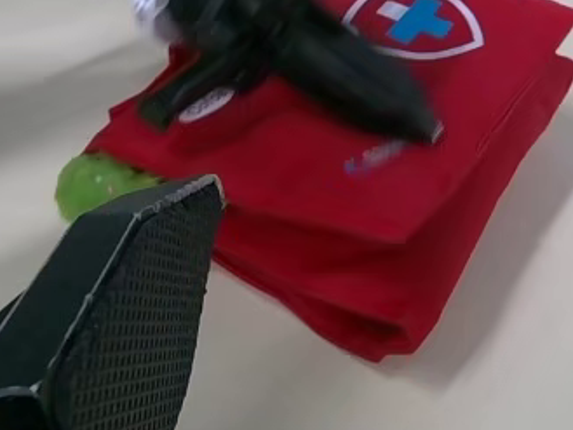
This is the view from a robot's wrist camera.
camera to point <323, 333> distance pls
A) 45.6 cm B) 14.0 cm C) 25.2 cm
C
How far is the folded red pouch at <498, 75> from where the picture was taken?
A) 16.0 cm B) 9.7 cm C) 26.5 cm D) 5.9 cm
C
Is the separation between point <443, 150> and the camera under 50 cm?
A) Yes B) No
A
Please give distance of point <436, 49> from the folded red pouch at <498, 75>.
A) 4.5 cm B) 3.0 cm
B
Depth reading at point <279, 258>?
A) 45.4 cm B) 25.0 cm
B
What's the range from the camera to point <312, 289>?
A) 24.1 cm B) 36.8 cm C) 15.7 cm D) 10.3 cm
A
